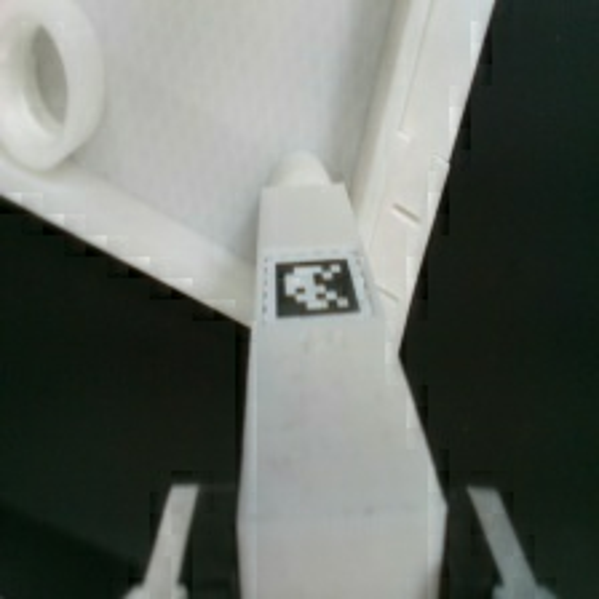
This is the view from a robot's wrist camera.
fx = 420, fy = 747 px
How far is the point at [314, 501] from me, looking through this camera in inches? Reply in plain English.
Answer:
The image puts the point at [314, 501] at a depth of 2.6 inches.
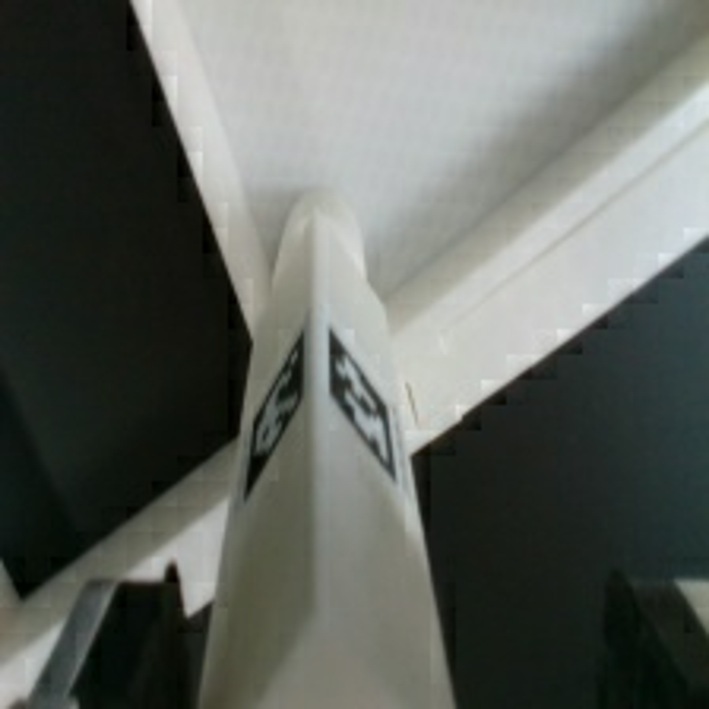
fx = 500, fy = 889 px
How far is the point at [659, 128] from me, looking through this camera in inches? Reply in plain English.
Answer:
The image puts the point at [659, 128] at a depth of 6.5 inches.
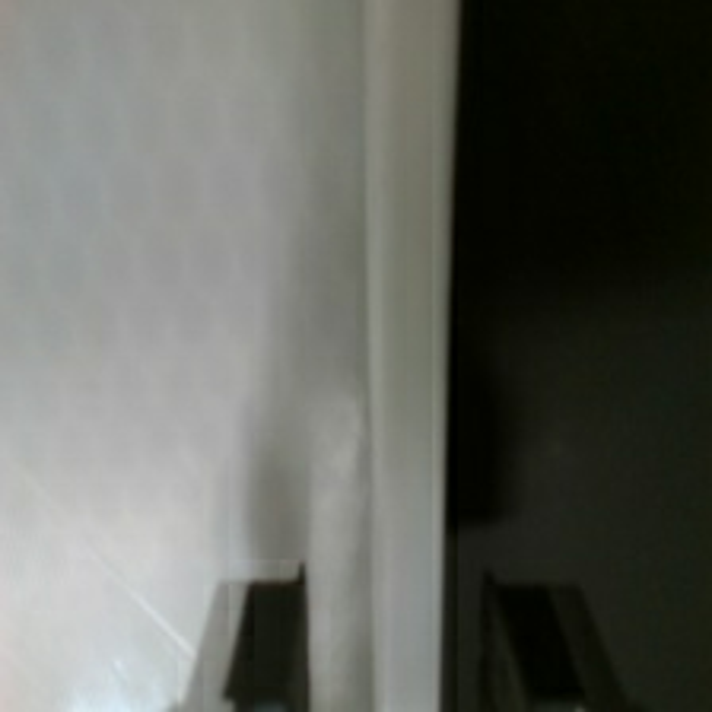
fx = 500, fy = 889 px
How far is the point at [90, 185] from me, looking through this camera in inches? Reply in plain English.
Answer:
The image puts the point at [90, 185] at a depth of 2.9 inches.
